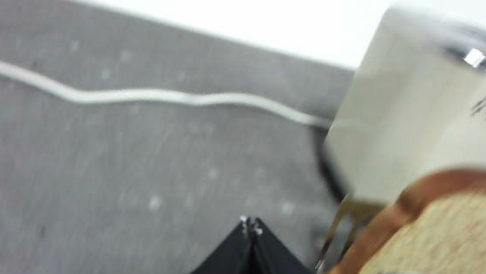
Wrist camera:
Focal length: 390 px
Query: Which way is the bread @ (451, 227) from the gripper, left or right?
Result: right
Query: In the direction the gripper is pointing, how far off is the bread @ (451, 227)? Measure in m. Digits only.
Result: 0.075
